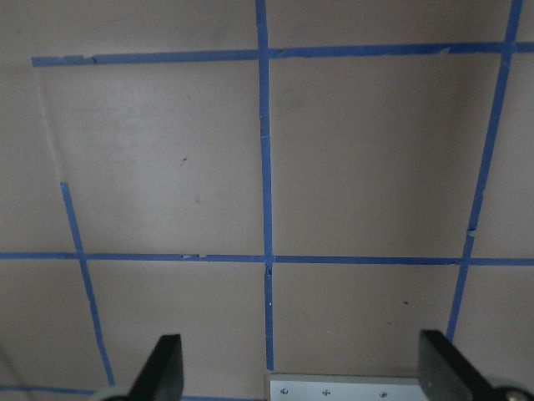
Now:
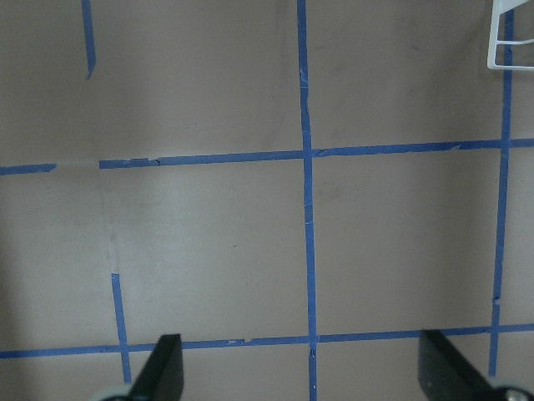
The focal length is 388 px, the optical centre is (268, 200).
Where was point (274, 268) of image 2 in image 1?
[227, 185]
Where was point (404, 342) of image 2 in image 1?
[363, 268]
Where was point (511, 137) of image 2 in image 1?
[518, 39]
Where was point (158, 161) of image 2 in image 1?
[94, 59]
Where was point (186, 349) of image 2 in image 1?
[144, 261]
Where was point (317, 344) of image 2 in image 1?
[273, 264]
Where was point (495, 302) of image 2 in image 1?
[469, 233]
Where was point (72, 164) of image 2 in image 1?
[2, 60]
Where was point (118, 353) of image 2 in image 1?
[76, 260]
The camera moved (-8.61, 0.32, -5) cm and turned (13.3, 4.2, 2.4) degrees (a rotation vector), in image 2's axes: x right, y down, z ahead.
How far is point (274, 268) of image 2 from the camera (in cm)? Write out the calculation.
Match in image 1: (227, 185)
Lens distortion: small
With the camera's turn undone = (227, 185) rotated by (-13.3, -4.2, -2.4) degrees = (198, 279)
Shift in x = 198 − 274 = -76 px
Pixels from centre = 198 − 268 = -70 px
Depth = (focal length × move right − pixels from centre × move ahead) / shift = (388 × (-8.61) − (-70) × (-5)) / (-76) = (-3340.68 − 350) / (-76) = -3690.68 / (-76) = 48.6 cm
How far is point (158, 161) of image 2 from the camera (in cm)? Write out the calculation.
Match in image 1: (94, 59)
Lens distortion: small
With the camera's turn undone = (94, 59) rotated by (-13.3, -4.2, -2.4) degrees = (65, 159)
Shift in x = 65 − 158 = -93 px
Pixels from centre = 65 − 268 = -203 px
Depth = (focal length × move right − pixels from centre × move ahead) / shift = (388 × (-8.61) − (-203) × (-5)) / (-93) = (-3340.68 − 1015) / (-93) = -4355.68 / (-93) = 46.8 cm
